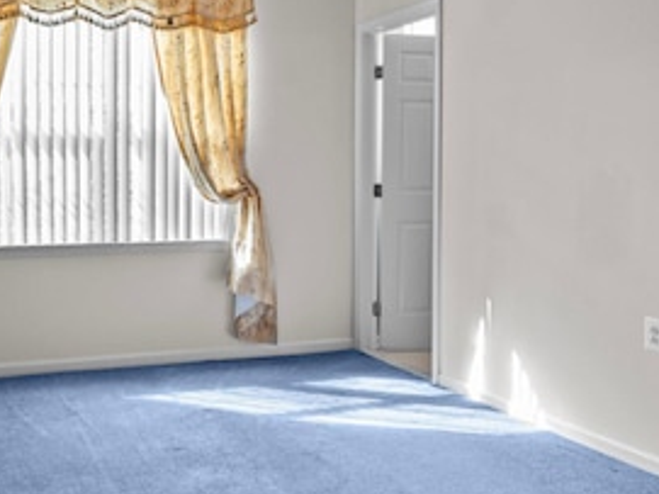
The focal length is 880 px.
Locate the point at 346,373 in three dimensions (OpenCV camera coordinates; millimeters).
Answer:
(78, 688, 4953)

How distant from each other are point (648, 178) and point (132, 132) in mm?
2710

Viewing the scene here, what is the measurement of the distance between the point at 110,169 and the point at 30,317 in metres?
0.92

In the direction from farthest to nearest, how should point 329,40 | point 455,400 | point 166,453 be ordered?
point 329,40 > point 455,400 > point 166,453

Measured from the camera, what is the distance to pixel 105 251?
4.81 metres

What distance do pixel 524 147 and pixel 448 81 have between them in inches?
26.7

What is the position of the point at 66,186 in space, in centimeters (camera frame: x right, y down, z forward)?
(-145, -33, 469)

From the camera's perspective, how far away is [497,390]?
4358 millimetres

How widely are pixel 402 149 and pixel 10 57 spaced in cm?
242

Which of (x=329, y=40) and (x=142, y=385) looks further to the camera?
(x=329, y=40)

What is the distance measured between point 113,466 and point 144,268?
175 centimetres

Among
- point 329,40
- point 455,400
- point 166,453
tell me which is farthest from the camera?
point 329,40

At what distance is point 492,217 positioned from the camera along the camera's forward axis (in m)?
4.33

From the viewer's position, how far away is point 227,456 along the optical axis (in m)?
3.51

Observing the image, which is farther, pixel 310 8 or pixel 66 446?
pixel 310 8

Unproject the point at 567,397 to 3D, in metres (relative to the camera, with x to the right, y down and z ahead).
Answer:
(0.98, 0.62, 3.91)

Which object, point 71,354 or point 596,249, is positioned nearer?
point 596,249

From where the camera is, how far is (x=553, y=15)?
3.85 meters

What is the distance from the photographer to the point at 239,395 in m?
4.42

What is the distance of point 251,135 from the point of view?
516 centimetres

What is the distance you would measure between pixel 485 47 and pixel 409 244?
1.62 meters

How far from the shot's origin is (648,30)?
3423 mm

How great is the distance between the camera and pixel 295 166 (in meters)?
5.31
